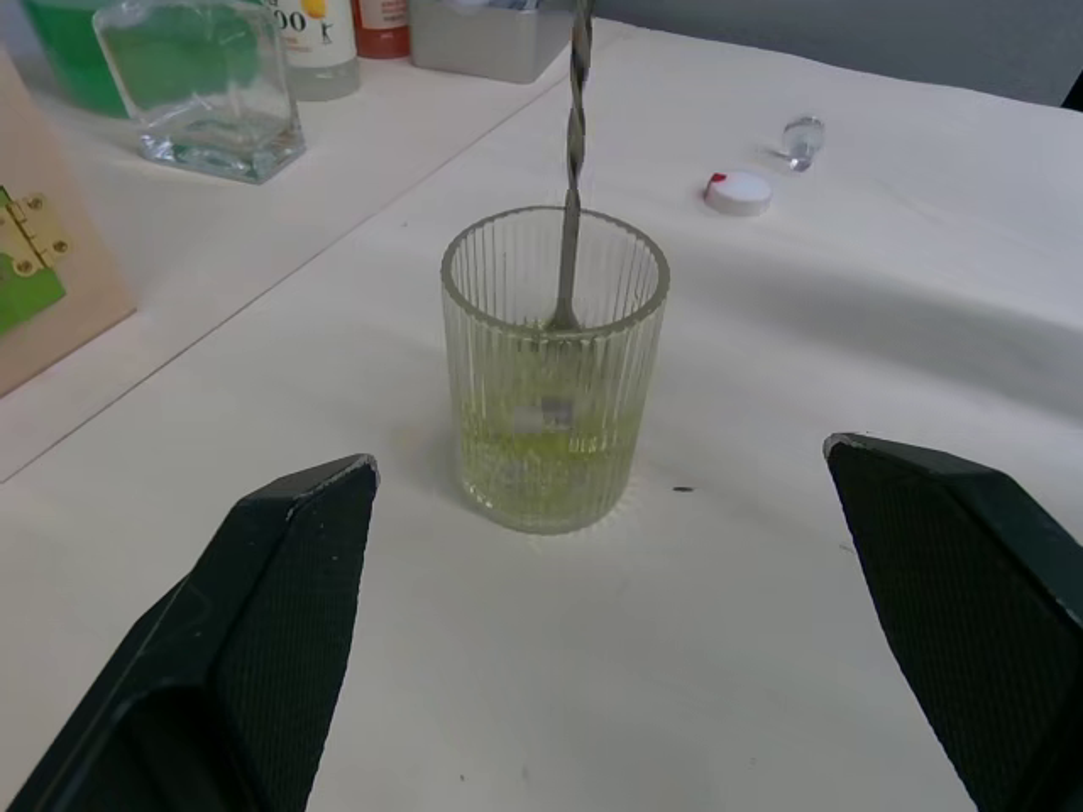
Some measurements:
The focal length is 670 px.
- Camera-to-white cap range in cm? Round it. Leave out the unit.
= 40
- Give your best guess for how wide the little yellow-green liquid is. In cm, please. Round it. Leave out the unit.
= 6
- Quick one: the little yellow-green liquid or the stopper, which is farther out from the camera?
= stopper
